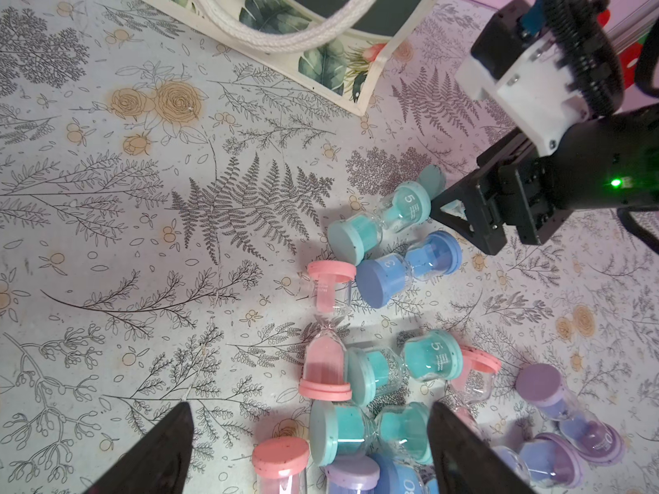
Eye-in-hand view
**How should the TCP move, along its own three axes, to reach the bag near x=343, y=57?
[1] right by 3.2 cm, up by 13.2 cm and forward by 29.2 cm
[2] right by 3.2 cm, down by 13.2 cm and forward by 29.2 cm
[3] left by 3.2 cm, up by 13.2 cm and forward by 29.2 cm
[4] left by 3.2 cm, down by 13.2 cm and forward by 29.2 cm**
[1]

